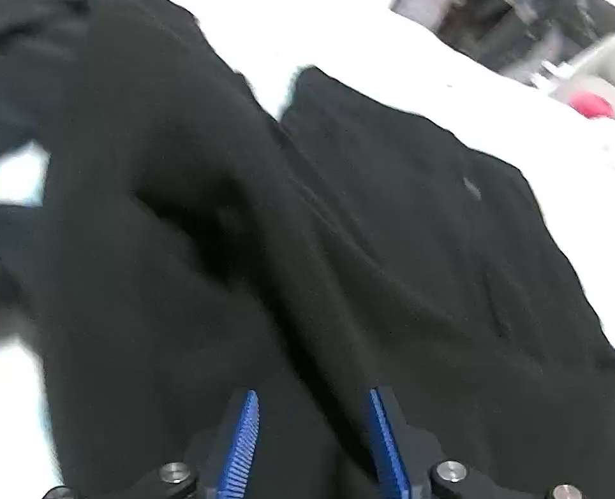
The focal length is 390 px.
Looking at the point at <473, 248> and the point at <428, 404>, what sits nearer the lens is the point at <428, 404>.
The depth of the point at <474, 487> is 63 mm.
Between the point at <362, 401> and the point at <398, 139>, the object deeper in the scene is the point at <398, 139>.
